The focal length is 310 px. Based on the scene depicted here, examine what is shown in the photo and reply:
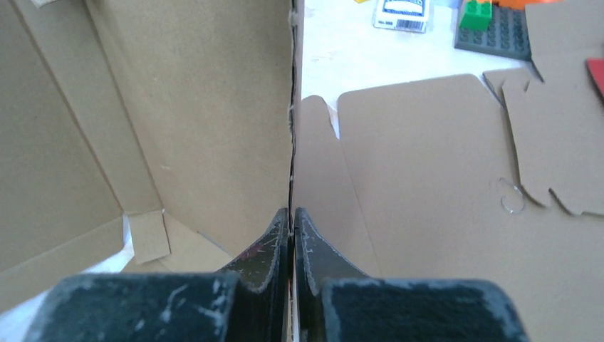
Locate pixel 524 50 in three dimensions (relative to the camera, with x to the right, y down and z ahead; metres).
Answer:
(0.268, -0.148, 0.367)

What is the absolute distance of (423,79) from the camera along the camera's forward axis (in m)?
0.355

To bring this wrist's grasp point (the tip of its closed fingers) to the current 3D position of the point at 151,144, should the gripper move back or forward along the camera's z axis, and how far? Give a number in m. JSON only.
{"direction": "forward", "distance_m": 0.062}

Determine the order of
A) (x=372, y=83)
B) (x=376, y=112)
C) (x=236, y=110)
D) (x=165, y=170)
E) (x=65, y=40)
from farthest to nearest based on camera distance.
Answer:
(x=372, y=83), (x=376, y=112), (x=165, y=170), (x=65, y=40), (x=236, y=110)

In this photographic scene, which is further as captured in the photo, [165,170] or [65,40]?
[165,170]

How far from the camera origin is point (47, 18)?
0.162m

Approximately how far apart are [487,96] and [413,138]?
10.8cm

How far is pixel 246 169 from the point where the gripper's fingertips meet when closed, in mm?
39

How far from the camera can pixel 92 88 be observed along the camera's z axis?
0.187 m

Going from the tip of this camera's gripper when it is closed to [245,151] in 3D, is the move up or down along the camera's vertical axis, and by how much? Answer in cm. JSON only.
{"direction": "up", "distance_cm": 3.2}

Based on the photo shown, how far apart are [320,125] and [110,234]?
210mm

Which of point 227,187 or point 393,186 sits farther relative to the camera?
point 393,186

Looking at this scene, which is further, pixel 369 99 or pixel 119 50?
pixel 369 99

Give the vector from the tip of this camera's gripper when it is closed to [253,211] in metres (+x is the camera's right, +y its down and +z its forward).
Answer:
(-0.026, 0.003, 0.038)

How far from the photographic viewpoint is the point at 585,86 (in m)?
0.335

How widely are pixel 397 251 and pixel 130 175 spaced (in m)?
0.213

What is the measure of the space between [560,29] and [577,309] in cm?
32.0

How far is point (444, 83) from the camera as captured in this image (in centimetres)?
34.7

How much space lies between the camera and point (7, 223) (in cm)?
18.9

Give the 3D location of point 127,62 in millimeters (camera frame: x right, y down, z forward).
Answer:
(-100, -63, 174)

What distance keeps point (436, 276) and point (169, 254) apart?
8.22 inches

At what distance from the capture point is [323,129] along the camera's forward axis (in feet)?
1.032

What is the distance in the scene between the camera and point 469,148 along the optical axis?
0.297 meters

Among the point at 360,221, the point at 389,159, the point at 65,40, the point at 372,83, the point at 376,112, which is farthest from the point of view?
the point at 372,83

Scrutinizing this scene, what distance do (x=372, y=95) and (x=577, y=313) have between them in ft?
0.823

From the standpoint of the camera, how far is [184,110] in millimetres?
170

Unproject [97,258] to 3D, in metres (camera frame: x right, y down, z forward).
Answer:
(-0.161, 0.067, 0.240)
